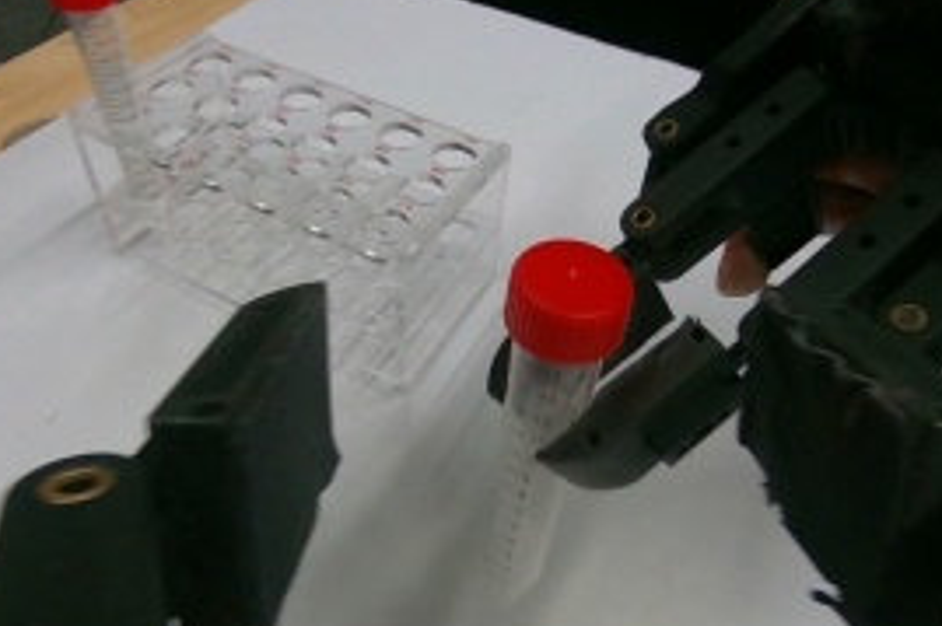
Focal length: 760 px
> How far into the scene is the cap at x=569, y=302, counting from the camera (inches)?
approximately 4.9 inches
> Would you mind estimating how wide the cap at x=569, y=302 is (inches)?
approximately 0.8 inches
